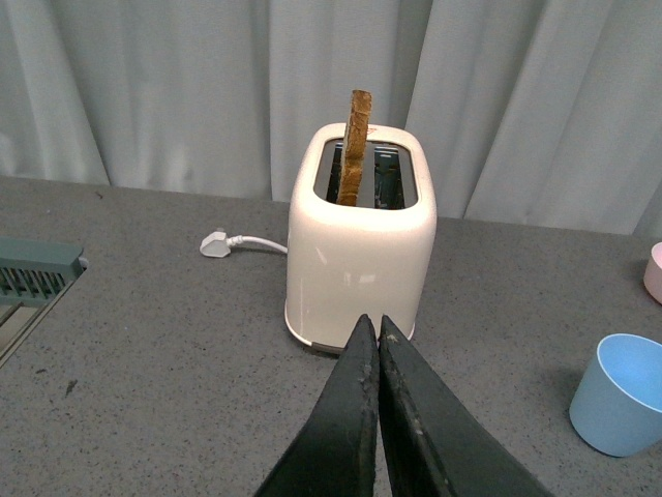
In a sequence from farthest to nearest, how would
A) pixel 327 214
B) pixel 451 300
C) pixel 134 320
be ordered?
pixel 451 300, pixel 134 320, pixel 327 214

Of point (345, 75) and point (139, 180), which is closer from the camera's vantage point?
point (345, 75)

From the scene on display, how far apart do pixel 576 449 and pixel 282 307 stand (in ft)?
1.020

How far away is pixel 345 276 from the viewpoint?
35.1 cm

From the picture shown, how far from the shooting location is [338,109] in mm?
565

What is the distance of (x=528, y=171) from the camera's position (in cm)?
58.3

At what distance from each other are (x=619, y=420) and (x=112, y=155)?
0.724 meters

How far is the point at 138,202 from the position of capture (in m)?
0.637

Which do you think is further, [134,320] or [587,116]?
[587,116]

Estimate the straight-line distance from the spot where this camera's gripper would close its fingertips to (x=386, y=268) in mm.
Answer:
245

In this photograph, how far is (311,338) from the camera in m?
0.400

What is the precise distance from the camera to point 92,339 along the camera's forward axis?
41.8cm

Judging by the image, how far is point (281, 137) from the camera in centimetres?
60.1

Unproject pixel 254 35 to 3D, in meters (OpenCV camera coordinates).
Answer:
(-0.099, -0.285, 0.535)

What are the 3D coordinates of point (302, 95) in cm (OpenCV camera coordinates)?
(-3.8, -21.6, 56.2)

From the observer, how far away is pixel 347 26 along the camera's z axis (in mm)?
502

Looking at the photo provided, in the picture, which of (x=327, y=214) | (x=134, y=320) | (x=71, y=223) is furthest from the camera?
(x=71, y=223)

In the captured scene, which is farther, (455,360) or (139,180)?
(139,180)

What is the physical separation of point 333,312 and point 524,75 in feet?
1.240

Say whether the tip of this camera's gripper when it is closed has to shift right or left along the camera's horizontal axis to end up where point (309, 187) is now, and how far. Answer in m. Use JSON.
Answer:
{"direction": "left", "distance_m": 0.028}

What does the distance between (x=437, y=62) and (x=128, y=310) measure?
0.468 m

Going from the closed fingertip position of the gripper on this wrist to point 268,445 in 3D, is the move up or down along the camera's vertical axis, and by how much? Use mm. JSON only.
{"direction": "down", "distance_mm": 139}

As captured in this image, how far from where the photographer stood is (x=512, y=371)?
16.38 inches

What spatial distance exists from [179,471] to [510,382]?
31.1cm

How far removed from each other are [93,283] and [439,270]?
0.427m

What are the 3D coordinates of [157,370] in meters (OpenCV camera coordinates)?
(-0.165, 0.110, 0.392)

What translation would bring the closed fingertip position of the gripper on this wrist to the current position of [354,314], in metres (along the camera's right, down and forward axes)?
(0.011, 0.035, 0.271)
